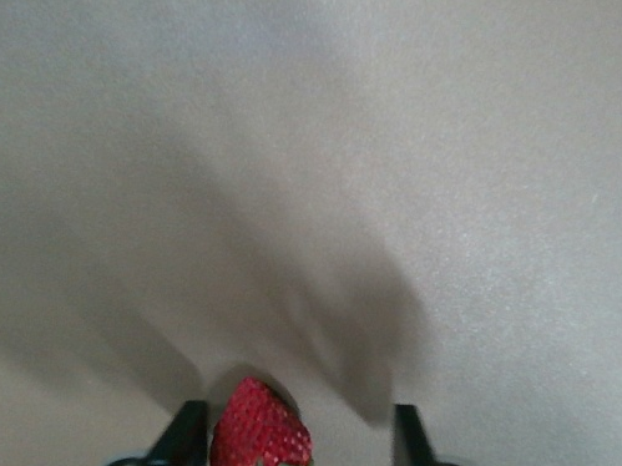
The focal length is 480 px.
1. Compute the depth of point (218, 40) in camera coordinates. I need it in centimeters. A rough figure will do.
14 centimeters.
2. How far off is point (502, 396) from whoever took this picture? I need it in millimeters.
156 millimeters.
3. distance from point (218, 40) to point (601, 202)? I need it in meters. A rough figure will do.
0.12 meters.
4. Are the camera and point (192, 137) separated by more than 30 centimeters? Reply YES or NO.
NO.
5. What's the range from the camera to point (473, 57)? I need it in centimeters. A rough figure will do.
14 centimeters.
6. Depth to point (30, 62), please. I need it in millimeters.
141 millimeters.
